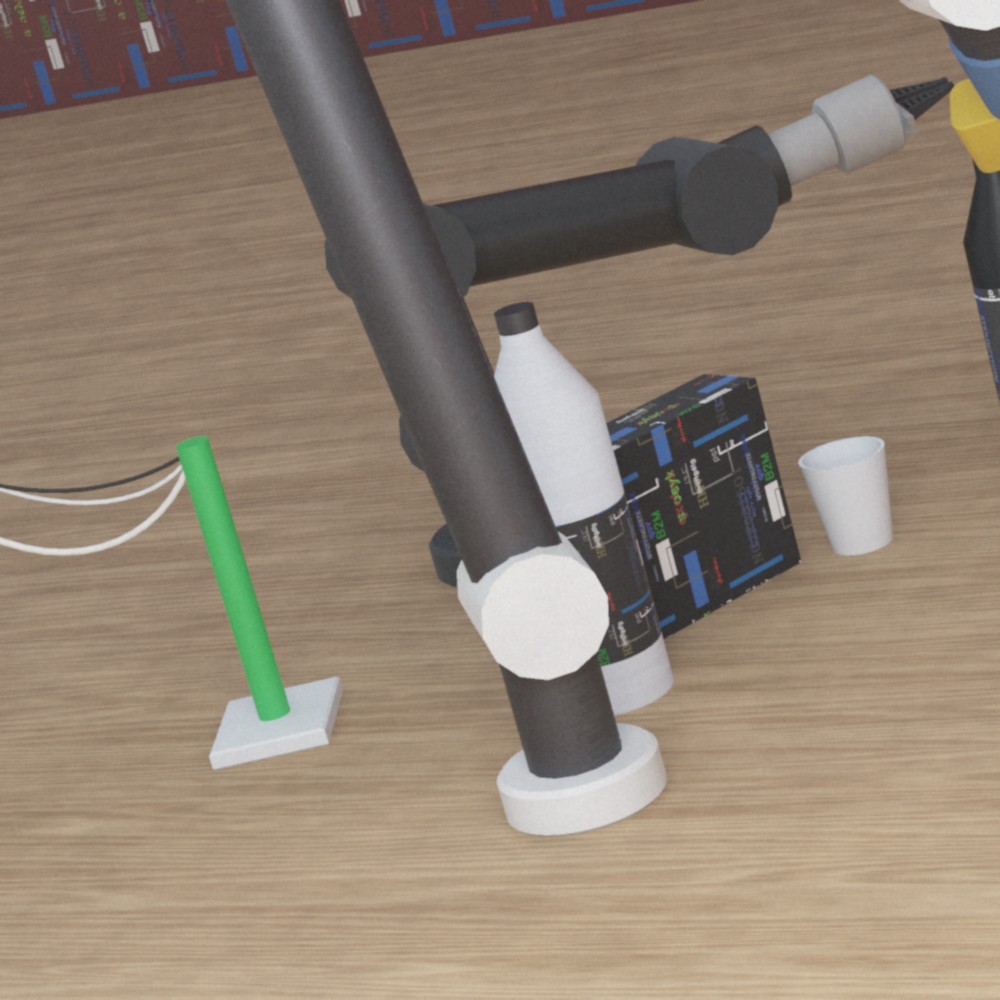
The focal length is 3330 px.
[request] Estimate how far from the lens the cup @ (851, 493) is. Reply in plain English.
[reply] The camera sees the cup @ (851, 493) at a depth of 2.65 metres.
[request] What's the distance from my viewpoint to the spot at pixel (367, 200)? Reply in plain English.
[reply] Measured from the camera, the spot at pixel (367, 200) is 2.17 metres away.
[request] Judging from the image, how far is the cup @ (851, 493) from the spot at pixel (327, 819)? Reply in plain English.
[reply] The vector from the cup @ (851, 493) to the spot at pixel (327, 819) has a length of 0.52 metres.
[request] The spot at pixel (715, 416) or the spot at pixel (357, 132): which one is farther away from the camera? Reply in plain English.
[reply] Comparing the spot at pixel (357, 132) and the spot at pixel (715, 416), the more distant object is the spot at pixel (715, 416).
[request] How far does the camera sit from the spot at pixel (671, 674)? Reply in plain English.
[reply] The range from the camera to the spot at pixel (671, 674) is 2.52 metres.
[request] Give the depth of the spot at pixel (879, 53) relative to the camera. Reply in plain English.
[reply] From the viewpoint of this photo, the spot at pixel (879, 53) is 4.53 metres away.
